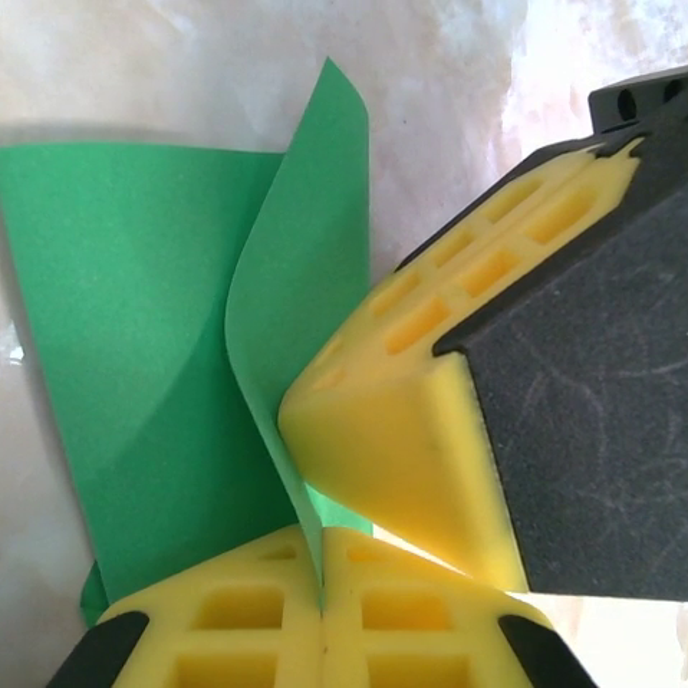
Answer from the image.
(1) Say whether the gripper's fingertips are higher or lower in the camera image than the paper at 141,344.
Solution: The gripper's fingertips are lower in the camera image.
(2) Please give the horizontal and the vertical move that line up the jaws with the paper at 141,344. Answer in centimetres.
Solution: Translate 2.6 cm left and 3.7 cm up.
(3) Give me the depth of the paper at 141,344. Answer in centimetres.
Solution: Somewhere near 8.1 cm.
